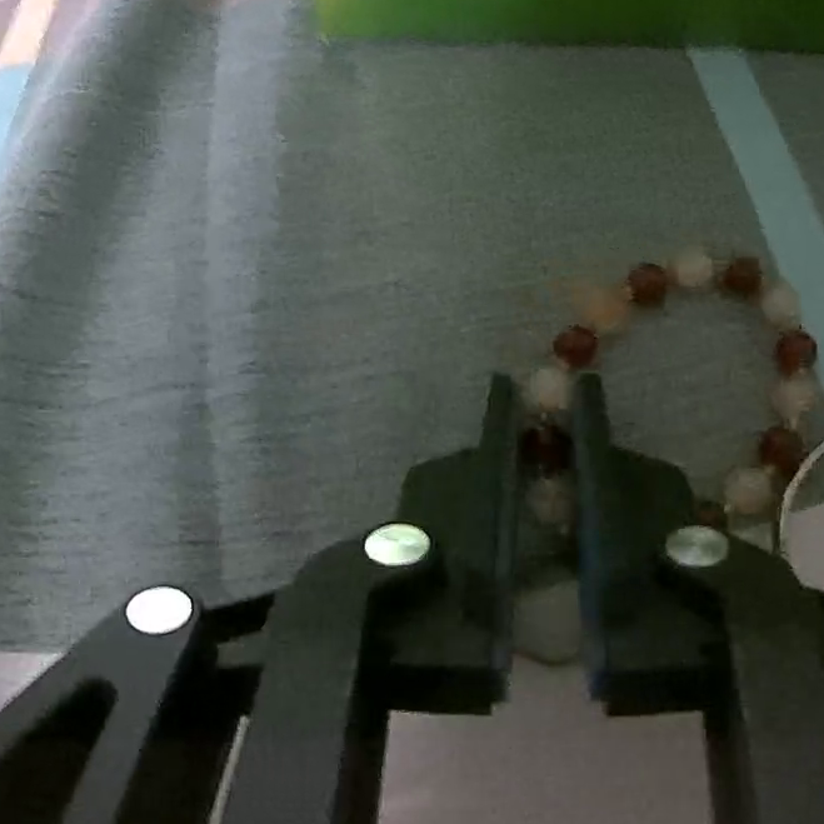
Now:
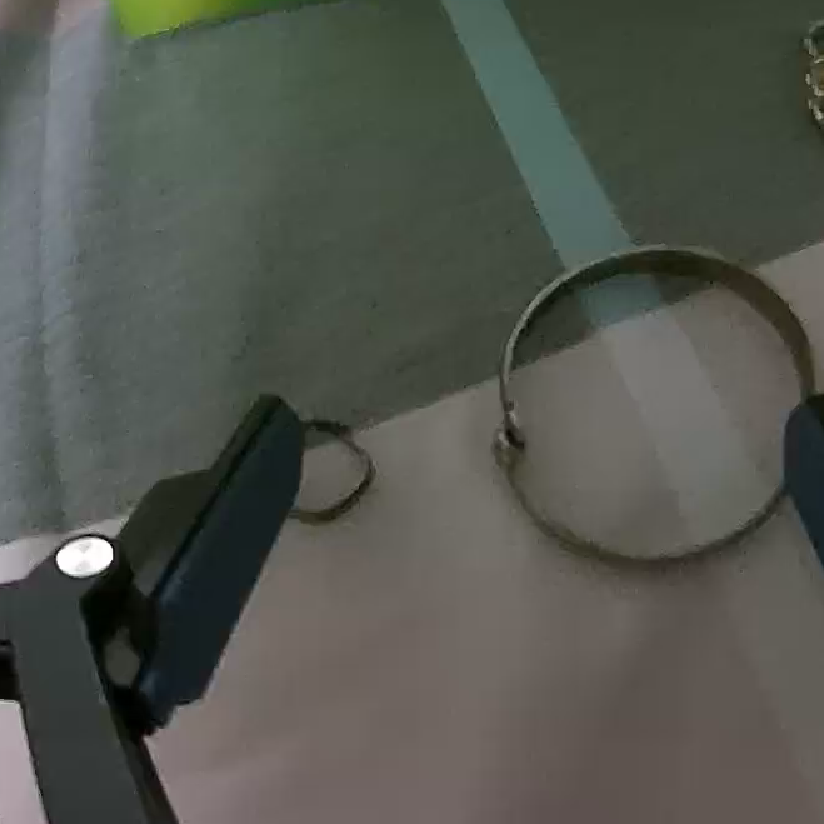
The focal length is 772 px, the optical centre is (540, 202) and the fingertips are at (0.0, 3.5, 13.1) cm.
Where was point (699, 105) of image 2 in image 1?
out of view
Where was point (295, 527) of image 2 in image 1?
[526, 673]
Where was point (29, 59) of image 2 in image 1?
[189, 32]
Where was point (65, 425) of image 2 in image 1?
[230, 514]
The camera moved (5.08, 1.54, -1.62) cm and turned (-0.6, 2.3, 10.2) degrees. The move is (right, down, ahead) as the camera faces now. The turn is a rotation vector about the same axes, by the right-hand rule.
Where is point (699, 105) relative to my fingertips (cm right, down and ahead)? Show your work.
Same point in image 1: out of view, so can't triangulate
Depth ~ 17.9 cm
Right of the camera = (x - centre x) * depth / focal length = (699 - 540) * 17.9 / 772 = 3.7 cm
Down from the camera = (y - centre y) * depth / focal length = (105 - 202) * 17.9 / 772 = -2.2 cm
Offset = (right, down, depth) - fingertips = (3.7, -2.2, 17.9) - (0.0, 3.5, 13.1) = (3.7, -5.7, 4.8) cm
Between the fingers? no
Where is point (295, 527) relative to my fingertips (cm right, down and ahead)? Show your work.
Same point in image 1: (526, 673)
Lens distortion: too large to triangulate
Depth ~ 12.4 cm
Right of the camera ~ -4.4 cm
Down from the camera ~ 5.8 cm
Offset = (right, down, depth) - fingertips = (-4.4, 5.8, 12.4) - (0.0, 3.5, 13.1) = (-4.4, 2.3, -0.7) cm
Between the fingers? no
